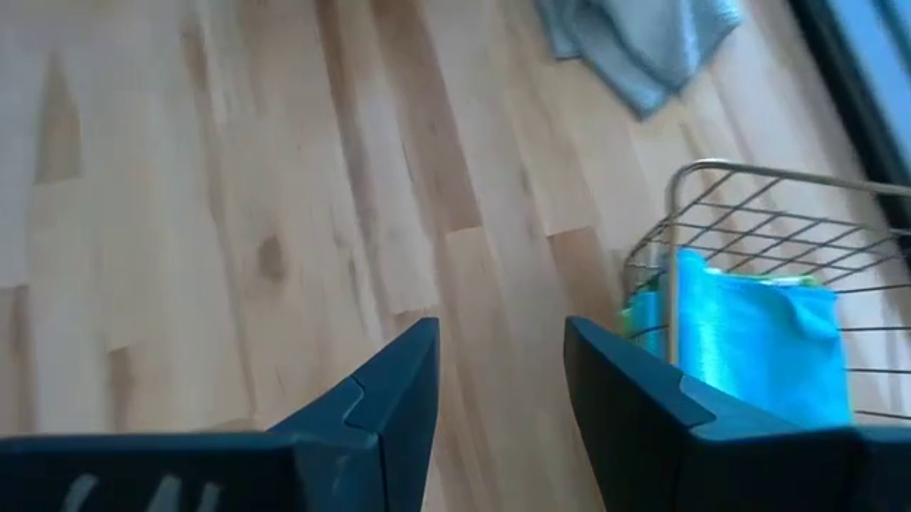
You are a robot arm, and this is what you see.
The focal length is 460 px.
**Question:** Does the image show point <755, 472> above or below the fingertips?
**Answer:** below

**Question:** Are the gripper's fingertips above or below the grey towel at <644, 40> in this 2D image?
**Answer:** below

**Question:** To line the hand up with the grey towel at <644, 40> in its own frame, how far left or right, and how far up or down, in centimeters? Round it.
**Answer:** right 14 centimeters, up 9 centimeters

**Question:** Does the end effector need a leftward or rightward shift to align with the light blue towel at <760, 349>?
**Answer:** right

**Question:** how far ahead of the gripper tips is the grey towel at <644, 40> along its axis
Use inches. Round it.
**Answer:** 13 inches

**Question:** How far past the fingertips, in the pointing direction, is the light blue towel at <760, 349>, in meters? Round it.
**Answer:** 0.16 meters

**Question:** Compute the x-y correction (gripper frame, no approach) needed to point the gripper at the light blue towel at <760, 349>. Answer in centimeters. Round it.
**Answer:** right 18 centimeters, down 10 centimeters

